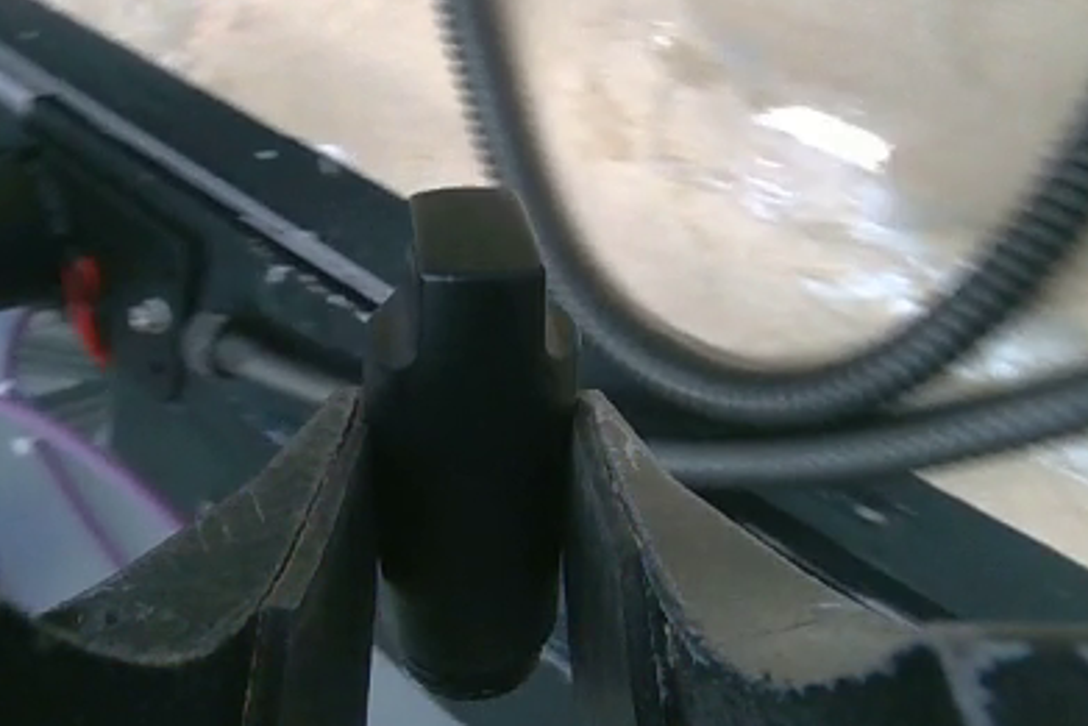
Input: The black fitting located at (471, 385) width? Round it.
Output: Roughly 2 cm
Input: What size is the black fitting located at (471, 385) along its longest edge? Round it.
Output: Roughly 6 cm
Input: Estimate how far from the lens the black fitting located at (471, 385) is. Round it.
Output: Roughly 12 cm
